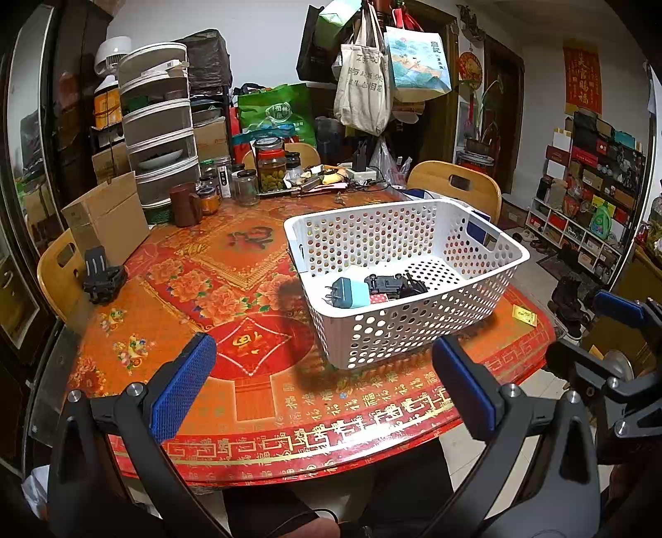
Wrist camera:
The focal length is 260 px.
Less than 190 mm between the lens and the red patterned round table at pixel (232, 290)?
Nope
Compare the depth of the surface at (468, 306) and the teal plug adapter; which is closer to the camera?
The surface at (468, 306)
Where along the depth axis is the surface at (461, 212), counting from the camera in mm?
419 mm
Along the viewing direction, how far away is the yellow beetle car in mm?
Not found
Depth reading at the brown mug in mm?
695 mm
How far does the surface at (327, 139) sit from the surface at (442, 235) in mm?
1166 mm
